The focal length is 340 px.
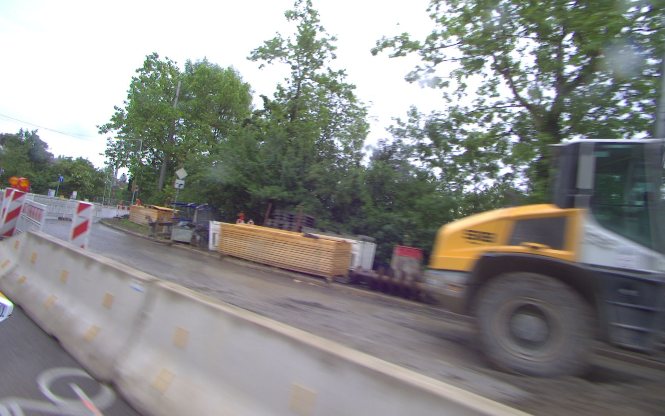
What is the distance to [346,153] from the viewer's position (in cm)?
1811

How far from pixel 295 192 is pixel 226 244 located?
355cm

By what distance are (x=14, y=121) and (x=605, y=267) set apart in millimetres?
29085

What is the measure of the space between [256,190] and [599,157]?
1074 centimetres

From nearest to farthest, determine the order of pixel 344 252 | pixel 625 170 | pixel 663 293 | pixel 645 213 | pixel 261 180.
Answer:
pixel 663 293, pixel 645 213, pixel 625 170, pixel 344 252, pixel 261 180

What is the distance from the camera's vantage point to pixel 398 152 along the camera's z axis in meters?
15.9

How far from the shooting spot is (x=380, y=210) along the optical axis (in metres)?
15.9

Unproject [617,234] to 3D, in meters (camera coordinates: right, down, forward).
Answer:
(3.48, 0.20, 4.20)

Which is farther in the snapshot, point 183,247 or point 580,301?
point 183,247

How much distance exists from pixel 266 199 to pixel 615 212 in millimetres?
10837

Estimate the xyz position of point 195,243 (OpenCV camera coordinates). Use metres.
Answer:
(-5.34, 0.98, 13.22)

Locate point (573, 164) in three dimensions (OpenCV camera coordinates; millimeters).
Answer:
(3767, -802, 5386)

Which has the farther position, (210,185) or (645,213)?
(210,185)

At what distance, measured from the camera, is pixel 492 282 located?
5.06 meters

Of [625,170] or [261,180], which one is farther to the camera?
[261,180]

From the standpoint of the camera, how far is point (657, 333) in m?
3.65

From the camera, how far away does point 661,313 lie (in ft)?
11.9

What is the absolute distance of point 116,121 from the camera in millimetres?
27848

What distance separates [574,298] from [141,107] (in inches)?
1009

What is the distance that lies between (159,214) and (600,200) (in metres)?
18.0

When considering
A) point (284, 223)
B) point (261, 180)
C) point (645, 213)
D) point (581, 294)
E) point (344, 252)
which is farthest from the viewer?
point (261, 180)

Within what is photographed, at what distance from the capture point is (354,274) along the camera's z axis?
30.1 ft

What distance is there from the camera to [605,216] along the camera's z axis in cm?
446
